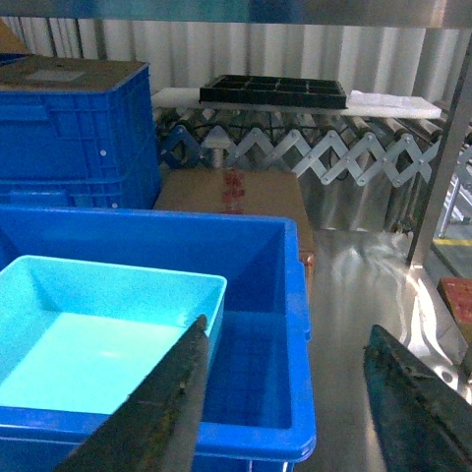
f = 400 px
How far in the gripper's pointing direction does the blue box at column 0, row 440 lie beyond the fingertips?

about 11.0 centimeters

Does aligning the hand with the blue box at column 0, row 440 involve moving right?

nope

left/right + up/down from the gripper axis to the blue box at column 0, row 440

left: 20.5 centimeters and down: 21.9 centimeters

